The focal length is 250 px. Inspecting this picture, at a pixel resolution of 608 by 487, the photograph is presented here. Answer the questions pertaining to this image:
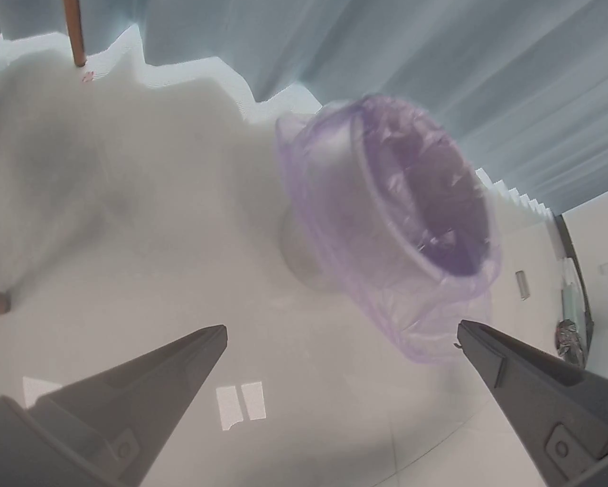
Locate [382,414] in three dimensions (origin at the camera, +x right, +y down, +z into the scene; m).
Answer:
(0.126, 0.304, 0.375)

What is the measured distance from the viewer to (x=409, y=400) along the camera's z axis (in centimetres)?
40.5

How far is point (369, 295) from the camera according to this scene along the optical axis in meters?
0.203

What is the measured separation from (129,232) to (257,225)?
0.190 meters

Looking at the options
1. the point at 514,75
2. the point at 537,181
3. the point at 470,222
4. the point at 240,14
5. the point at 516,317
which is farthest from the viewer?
the point at 537,181

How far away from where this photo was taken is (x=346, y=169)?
0.185m

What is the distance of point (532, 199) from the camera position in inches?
42.35

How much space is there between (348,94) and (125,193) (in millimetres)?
436

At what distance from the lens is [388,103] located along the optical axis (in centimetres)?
24.4

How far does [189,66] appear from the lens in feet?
1.317

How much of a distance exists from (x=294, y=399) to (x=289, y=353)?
0.069m

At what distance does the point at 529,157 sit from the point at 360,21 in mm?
866

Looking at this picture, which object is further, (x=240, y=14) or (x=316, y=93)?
(x=316, y=93)

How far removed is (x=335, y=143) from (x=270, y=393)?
1.085ft

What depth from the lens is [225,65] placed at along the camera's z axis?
0.443m

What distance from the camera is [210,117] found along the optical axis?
0.407 metres

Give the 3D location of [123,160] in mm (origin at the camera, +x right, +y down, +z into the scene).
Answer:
(-283, -116, 323)

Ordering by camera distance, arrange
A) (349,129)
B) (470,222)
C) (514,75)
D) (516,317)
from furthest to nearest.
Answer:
(516,317) → (514,75) → (470,222) → (349,129)

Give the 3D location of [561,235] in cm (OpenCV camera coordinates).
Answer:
(210.5, 1.9, 136.9)

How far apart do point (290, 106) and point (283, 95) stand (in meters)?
0.033

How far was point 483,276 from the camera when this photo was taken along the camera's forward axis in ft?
0.701

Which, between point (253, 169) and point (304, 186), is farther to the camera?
point (253, 169)
